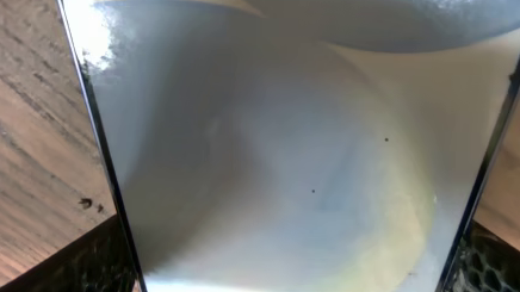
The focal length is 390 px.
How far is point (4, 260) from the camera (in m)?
0.11
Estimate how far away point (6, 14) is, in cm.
7.1
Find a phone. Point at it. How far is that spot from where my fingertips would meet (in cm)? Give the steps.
Where the fingertips would meet: at (295, 236), depth ≈ 9.5 cm
Phone: at (304, 23), depth ≈ 6.5 cm
Ahead = object depth - fingertip depth = 6.5 - 9.5 = -3.0 cm
Right of the fingertips ≈ 0.2 cm
Down from the fingertips ≈ -4.6 cm
Total distance = √(ahead² + right² + down²) = √((-3.0)² + 0.2² + (-4.6)²) = 5.5 cm
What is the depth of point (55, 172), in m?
0.09
